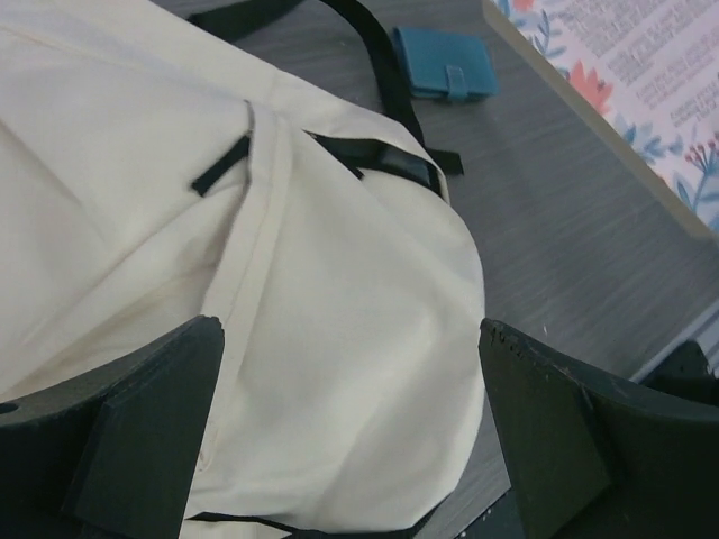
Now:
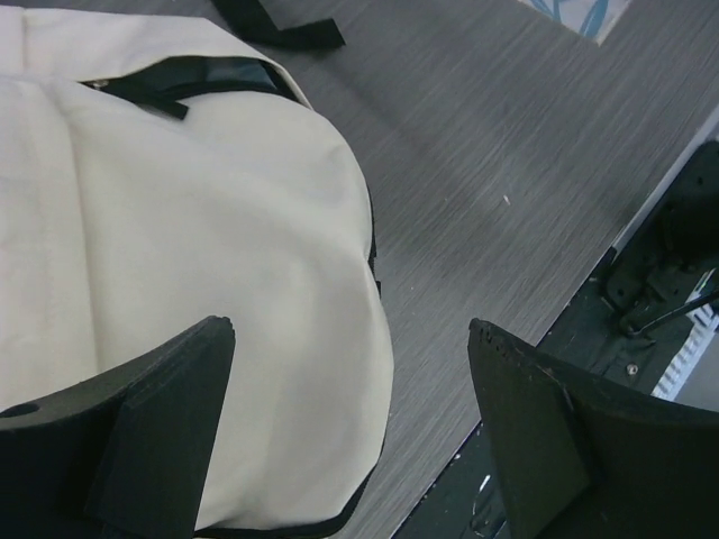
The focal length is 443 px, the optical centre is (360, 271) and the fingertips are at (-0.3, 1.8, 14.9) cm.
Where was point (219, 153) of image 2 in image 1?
[390, 214]
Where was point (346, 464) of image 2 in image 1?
[428, 484]
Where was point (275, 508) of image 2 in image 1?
[344, 512]
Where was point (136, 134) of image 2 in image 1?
[337, 179]
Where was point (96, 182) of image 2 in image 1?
[294, 200]
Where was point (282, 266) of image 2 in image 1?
[419, 314]
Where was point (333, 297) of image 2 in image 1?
[448, 346]
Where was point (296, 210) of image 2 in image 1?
[437, 273]
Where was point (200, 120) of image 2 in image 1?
[372, 186]
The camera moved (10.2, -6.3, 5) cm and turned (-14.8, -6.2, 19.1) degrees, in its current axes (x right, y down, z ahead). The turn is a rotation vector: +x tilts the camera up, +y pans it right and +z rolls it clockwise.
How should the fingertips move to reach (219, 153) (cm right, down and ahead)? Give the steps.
Same point in image 1: (390, 214)
Lens distortion: small
With the camera's turn undone = (390, 214) rotated by (14.8, 6.2, -19.1) degrees = (400, 76)
Shift in x = 400 − 219 = 181 px
Pixels from centre = 400 − 360 = 40 px
Depth = (focal length × move right − pixels from centre × move ahead) ÷ shift = (443 × 10.2 − 40 × 5) ÷ 181 = (4518.6 − 200) ÷ 181 = 4318.6 ÷ 181 = 23.9 cm
Right of the camera = (x − centre x) × depth ÷ focal length = (219 − 360) × 23.9 ÷ 443 = -7.6 cm
Down from the camera = (y − centre y) × depth ÷ focal length = (153 − 271) × 23.9 ÷ 443 = -6.4 cm
Offset = (right, down, depth) − fingertips = (-7.6, -6.4, 23.9) − (-0.3, 1.8, 14.9) = (-7.3, -8.2, 9.0) cm
Is that point where the fingertips would close? no
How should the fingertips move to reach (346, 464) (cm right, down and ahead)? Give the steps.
Same point in image 1: (428, 484)
Lens distortion: small
With the camera's turn undone = (428, 484) rotated by (14.8, 6.2, -19.1) degrees = (515, 323)
Shift in x = 515 − 346 = 169 px
Pixels from centre = 515 − 360 = 155 px
Depth = (focal length × move right − pixels from centre × move ahead) ÷ shift = (443 × 10.2 − 155 × 5) ÷ 169 = (4518.6 − 775) ÷ 169 = 3743.6 ÷ 169 = 22.2 cm
Right of the camera = (x − centre x) × depth ÷ focal length = (346 − 360) × 22.2 ÷ 443 = -0.7 cm
Down from the camera = (y − centre y) × depth ÷ focal length = (464 − 271) × 22.2 ÷ 443 = 9.7 cm
Offset = (right, down, depth) − fingertips = (-0.7, 9.7, 22.2) − (-0.3, 1.8, 14.9) = (-0.4, 7.9, 7.3) cm
Is that point where the fingertips would close? no
